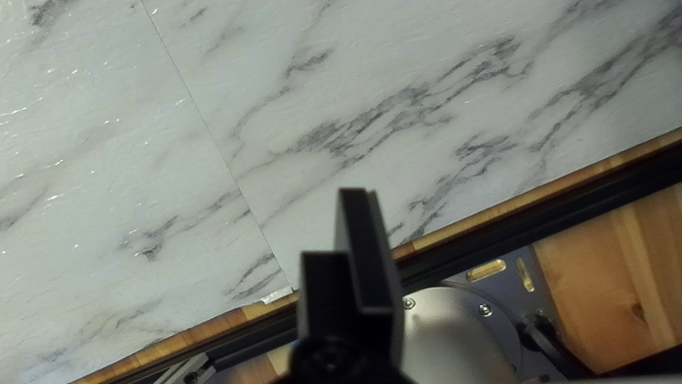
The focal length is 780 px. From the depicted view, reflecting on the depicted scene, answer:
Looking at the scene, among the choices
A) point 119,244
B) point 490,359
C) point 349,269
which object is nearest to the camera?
point 349,269

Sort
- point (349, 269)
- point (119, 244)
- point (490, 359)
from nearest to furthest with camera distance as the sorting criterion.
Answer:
point (349, 269)
point (490, 359)
point (119, 244)

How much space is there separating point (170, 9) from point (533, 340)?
0.35 meters

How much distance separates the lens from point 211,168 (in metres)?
0.53

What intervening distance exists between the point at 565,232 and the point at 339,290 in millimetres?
476

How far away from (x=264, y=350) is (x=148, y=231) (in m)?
0.12

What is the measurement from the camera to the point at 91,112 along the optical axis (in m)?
0.51

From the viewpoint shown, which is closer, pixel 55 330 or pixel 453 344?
pixel 453 344

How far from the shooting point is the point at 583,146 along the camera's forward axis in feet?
1.79

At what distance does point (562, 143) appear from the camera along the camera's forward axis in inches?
21.46

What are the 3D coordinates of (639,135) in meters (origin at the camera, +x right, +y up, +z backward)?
(0.198, 0.038, -0.548)

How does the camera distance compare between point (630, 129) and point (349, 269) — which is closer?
point (349, 269)

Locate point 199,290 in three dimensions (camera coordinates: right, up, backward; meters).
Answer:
(-0.103, -0.071, -0.560)

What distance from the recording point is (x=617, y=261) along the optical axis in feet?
1.93

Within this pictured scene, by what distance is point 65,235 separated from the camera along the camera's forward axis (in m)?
0.54

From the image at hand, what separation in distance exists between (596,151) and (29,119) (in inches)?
15.05

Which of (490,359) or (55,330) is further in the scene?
(55,330)

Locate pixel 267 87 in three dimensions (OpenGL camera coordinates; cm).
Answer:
(-4.9, 6.9, -51.3)

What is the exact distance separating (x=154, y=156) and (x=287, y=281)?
0.430ft

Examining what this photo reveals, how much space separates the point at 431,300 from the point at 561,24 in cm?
20.3

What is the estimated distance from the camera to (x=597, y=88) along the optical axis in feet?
1.75

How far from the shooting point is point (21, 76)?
49.5 cm

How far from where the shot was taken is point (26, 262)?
0.54 m
